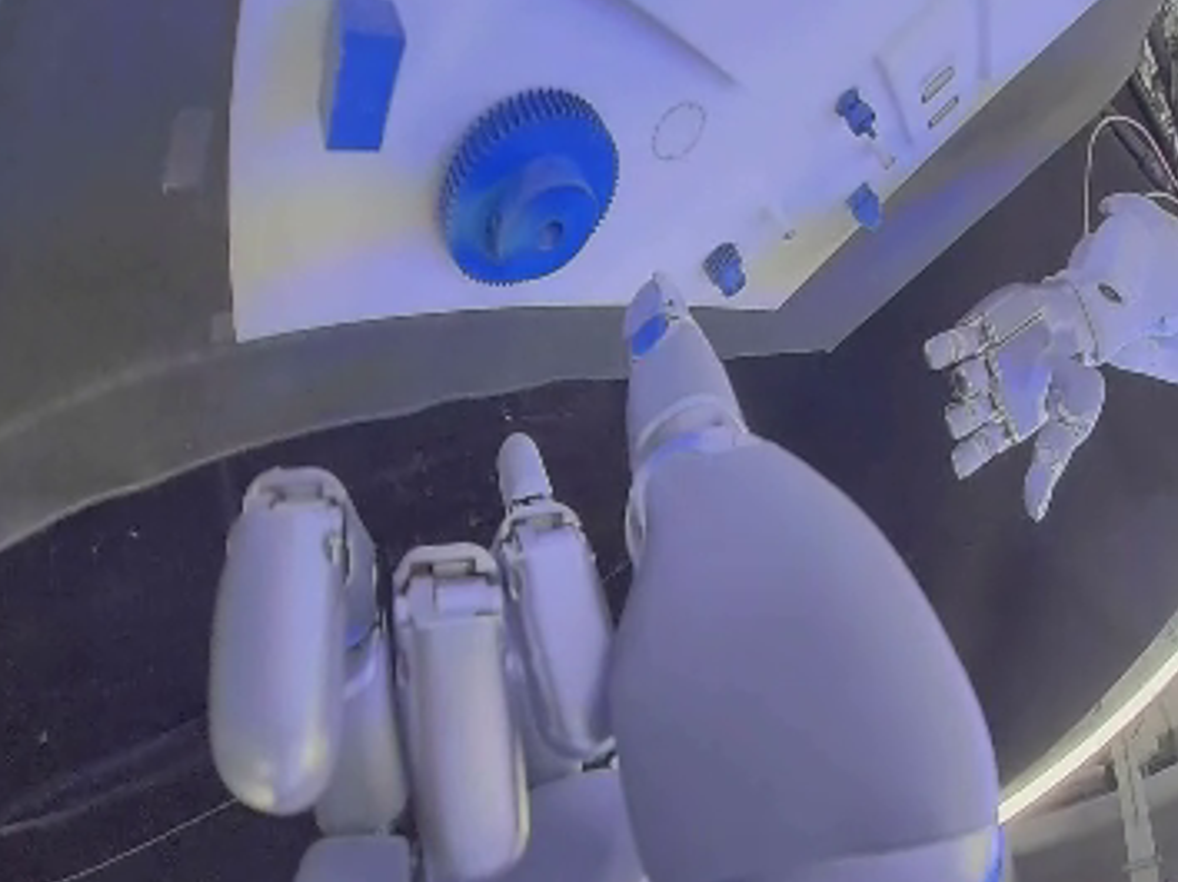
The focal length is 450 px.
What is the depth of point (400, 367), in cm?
17.5
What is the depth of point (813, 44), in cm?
13.7
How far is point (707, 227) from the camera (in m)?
0.219
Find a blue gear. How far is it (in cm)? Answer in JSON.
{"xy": [530, 181], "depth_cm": 11.3}
